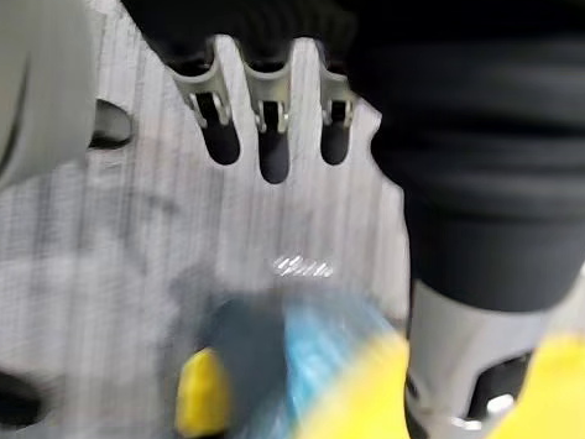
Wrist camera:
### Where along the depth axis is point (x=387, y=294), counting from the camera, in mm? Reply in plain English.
Point (x=387, y=294) lies at roughly 700 millimetres from the camera.

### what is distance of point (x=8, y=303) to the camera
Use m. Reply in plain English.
Point (x=8, y=303) has a depth from the camera of 0.508 metres.

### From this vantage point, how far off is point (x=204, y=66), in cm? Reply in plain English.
In this image, the depth of point (x=204, y=66) is roughly 12.6 centimetres.

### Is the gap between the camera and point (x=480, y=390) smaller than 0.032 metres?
no

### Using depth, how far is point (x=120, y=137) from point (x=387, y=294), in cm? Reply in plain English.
The direct distance between point (x=120, y=137) and point (x=387, y=294) works out to 51.6 centimetres.

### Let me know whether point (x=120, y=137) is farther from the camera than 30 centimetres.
yes

